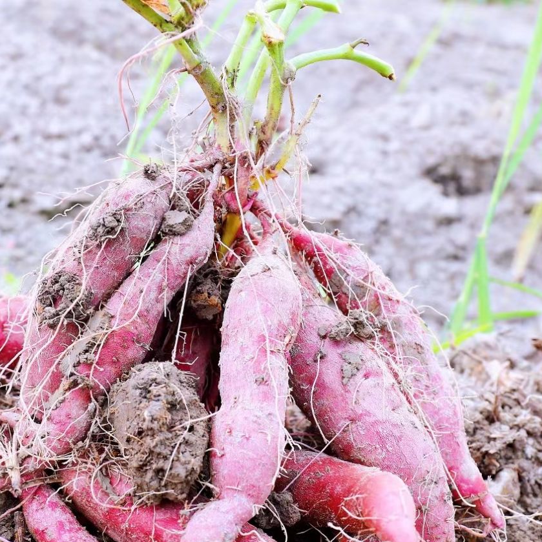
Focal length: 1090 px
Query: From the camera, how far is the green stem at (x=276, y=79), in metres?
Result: Somewhere near 0.541 metres.
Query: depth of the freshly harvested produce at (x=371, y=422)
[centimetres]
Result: I'd estimate 54.9 centimetres.
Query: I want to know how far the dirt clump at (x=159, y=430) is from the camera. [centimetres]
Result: The depth is 51.1 centimetres.
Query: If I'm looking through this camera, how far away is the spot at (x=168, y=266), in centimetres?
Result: Roughly 55.1 centimetres.
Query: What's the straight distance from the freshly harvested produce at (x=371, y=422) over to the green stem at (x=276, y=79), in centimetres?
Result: Around 17.7 centimetres.
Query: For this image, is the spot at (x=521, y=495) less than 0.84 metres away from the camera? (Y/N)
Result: Y
